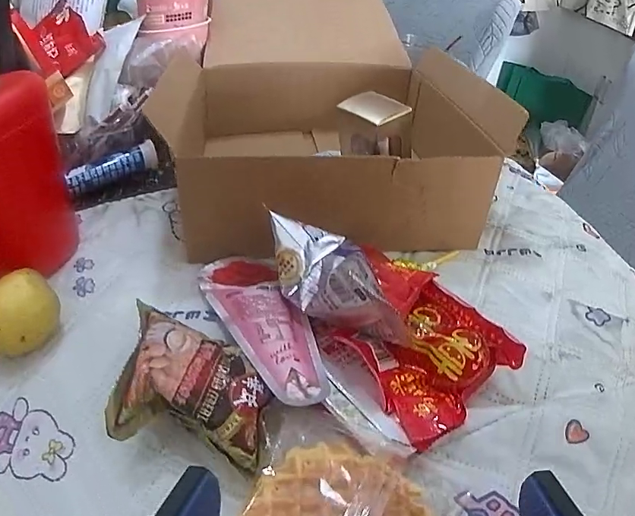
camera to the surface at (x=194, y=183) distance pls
296 millimeters
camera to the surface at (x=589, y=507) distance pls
199 millimeters
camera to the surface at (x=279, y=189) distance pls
304 millimeters
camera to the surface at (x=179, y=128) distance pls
318 millimeters
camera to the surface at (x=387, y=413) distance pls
233 millimeters
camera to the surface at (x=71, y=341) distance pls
277 millimeters
